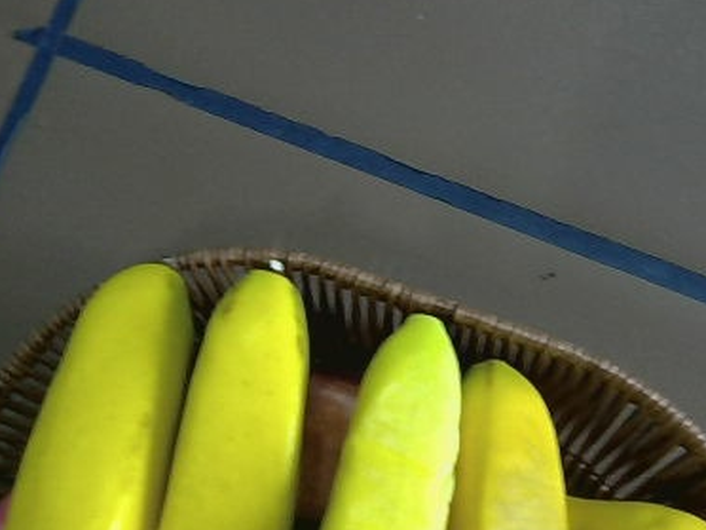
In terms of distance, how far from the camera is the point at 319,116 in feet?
1.251

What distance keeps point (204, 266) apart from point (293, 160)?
0.237 ft

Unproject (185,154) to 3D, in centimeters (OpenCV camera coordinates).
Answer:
(-7.1, -4.7, 39.0)

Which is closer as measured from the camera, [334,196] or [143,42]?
[334,196]

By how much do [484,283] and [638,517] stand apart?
12.1 centimetres

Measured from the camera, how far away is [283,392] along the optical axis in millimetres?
257

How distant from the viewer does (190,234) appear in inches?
15.09

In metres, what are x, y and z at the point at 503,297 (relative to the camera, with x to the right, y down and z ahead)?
(0.061, 0.013, 0.352)

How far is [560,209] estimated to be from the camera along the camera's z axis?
13.93 inches

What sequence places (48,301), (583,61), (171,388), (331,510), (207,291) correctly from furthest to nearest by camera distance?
1. (48,301)
2. (583,61)
3. (207,291)
4. (171,388)
5. (331,510)

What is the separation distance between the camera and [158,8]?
0.405 meters

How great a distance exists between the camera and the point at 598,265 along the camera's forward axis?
1.137 feet

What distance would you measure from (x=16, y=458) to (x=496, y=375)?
0.631 ft

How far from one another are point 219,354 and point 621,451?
0.147 m

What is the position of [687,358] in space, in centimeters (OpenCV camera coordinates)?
(13.1, 3.6, 33.3)

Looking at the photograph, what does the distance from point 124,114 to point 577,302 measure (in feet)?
0.694

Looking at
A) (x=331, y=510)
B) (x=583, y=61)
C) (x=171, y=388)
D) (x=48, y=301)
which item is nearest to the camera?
(x=331, y=510)

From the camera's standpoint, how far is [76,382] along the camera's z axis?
0.866 ft

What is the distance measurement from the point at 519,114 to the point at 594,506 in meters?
0.168

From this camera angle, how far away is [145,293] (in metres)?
0.282

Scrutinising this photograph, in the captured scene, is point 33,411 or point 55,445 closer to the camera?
point 55,445

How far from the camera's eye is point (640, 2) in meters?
0.363
